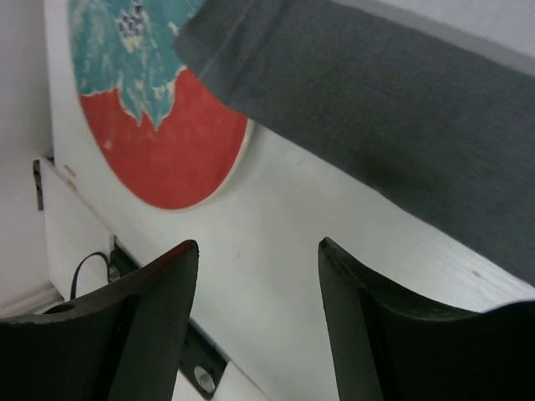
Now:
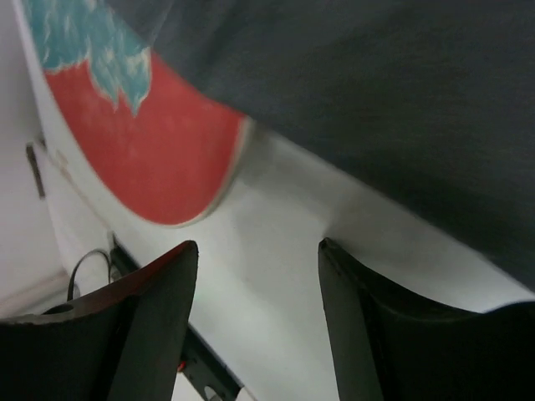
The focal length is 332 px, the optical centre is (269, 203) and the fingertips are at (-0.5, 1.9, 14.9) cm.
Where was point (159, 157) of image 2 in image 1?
[174, 160]
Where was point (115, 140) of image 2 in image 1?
[135, 148]
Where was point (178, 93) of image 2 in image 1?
[196, 112]
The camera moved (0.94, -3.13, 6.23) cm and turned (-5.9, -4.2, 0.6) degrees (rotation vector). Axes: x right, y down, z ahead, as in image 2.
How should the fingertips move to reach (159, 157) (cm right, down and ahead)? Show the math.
Same point in image 1: (174, 160)
Lens distortion: small
Without the rotation = (174, 160) rotated by (5.9, 4.2, -0.6) degrees = (198, 127)
Disparity in x = 198 - 159 = 39 px
Pixels from centre = 198 - 269 = -71 px
Depth = (focal length * move right - pixels from centre * move ahead) / disparity = (332 * 0.94 - (-71) * 6.23) / 39 = (312.08 - (-442.33)) / 39 = 754.41 / 39 = 19.3 cm
Right of the camera = (x - centre x) * depth / focal length = (159 - 269) * 19.3 / 332 = -6.4 cm
Down from the camera = (y - centre y) * depth / focal length = (157 - 203) * 19.3 / 332 = -2.7 cm
Offset = (right, down, depth) - fingertips = (-6.4, -2.7, 19.3) - (-0.5, 1.9, 14.9) = (-5.9, -4.6, 4.4) cm
Is that point where the fingertips would close? no
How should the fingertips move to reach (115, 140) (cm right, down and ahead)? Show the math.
Same point in image 1: (135, 148)
Lens distortion: small
Without the rotation = (135, 148) rotated by (5.9, 4.2, -0.6) degrees = (159, 115)
Disparity in x = 159 - 115 = 44 px
Pixels from centre = 159 - 269 = -110 px
Depth = (focal length * move right - pixels from centre * move ahead) / disparity = (332 * 0.94 - (-110) * 6.23) / 44 = (312.08 - (-685.3)) / 44 = 997.38 / 44 = 22.7 cm
Right of the camera = (x - centre x) * depth / focal length = (115 - 269) * 22.7 / 332 = -10.5 cm
Down from the camera = (y - centre y) * depth / focal length = (140 - 203) * 22.7 / 332 = -4.3 cm
Offset = (right, down, depth) - fingertips = (-10.5, -4.3, 22.7) - (-0.5, 1.9, 14.9) = (-10.0, -6.2, 7.8) cm
Is that point where the fingertips would close? no
